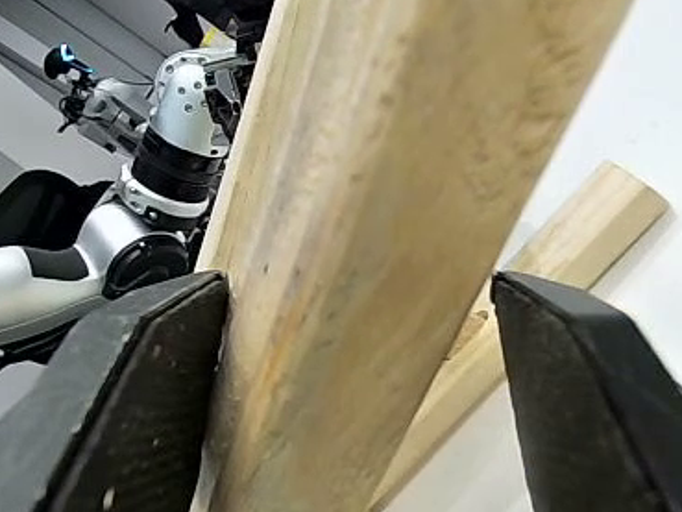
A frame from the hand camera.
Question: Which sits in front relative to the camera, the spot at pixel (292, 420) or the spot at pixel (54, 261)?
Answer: the spot at pixel (292, 420)

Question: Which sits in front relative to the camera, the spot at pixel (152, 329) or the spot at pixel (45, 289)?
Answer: the spot at pixel (152, 329)

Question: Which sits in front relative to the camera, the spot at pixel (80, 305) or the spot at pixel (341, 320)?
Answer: the spot at pixel (341, 320)

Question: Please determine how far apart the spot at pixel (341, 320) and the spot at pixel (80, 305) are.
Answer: about 39.3 cm

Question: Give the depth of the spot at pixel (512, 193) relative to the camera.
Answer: about 7.4 cm

